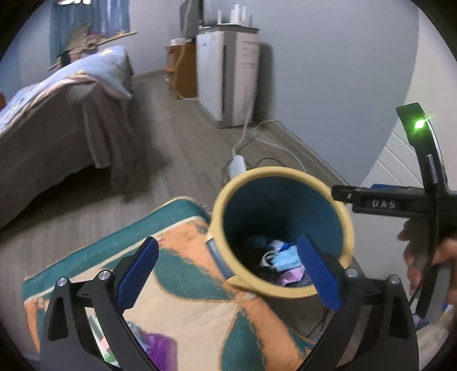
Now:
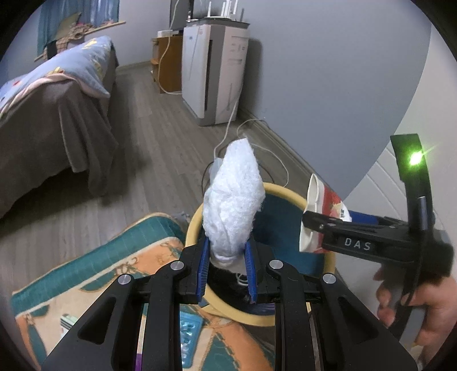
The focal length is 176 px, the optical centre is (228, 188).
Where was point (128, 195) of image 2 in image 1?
[151, 192]
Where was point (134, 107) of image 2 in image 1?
[153, 113]
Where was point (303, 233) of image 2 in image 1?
moved
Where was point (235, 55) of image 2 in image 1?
[248, 60]
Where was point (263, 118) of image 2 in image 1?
[278, 119]
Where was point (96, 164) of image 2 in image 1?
[119, 161]
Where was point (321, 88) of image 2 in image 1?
[330, 85]
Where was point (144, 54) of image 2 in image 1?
[158, 64]
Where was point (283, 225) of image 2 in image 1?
[302, 210]
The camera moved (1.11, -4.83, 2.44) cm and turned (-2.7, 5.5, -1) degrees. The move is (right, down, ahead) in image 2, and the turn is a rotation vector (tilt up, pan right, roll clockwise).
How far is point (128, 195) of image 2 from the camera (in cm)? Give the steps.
Same point in image 1: (151, 192)
Lens distortion: too large to triangulate
Depth ≈ 58.6 cm
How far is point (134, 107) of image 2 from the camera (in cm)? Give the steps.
Same point in image 1: (153, 113)
Lens distortion: too large to triangulate
Depth ≈ 103.6 cm
